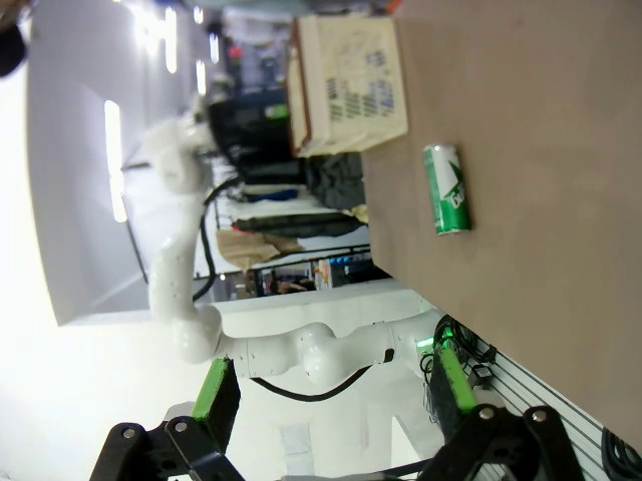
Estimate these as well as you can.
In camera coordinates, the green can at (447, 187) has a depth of 49.0 cm.
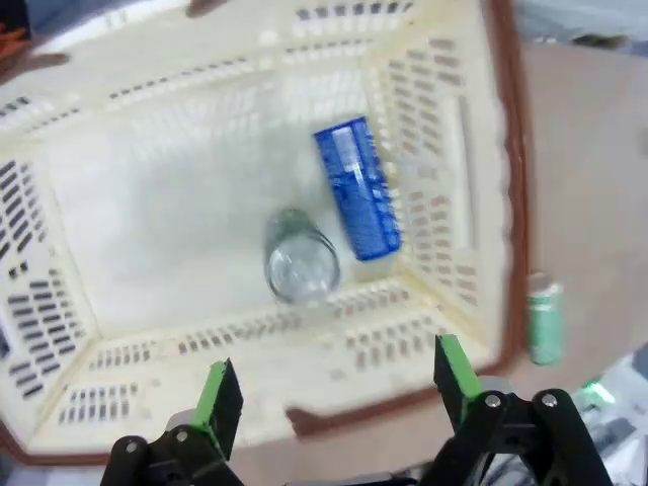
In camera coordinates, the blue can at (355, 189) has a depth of 31.5 cm.
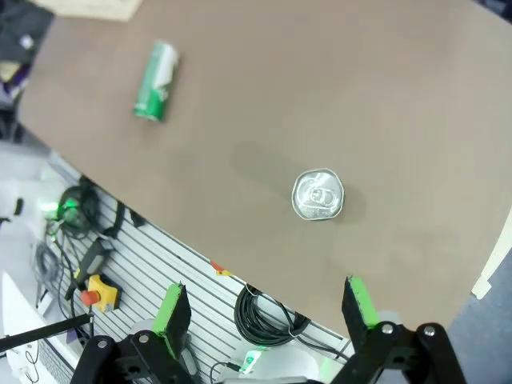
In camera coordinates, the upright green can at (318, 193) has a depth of 26.3 cm.
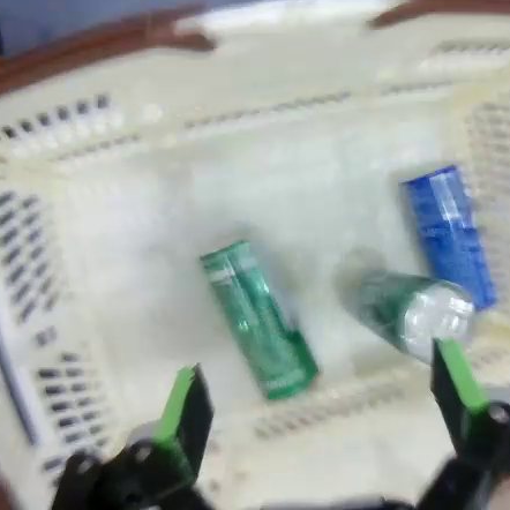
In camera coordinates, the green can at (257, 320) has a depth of 30.9 cm.
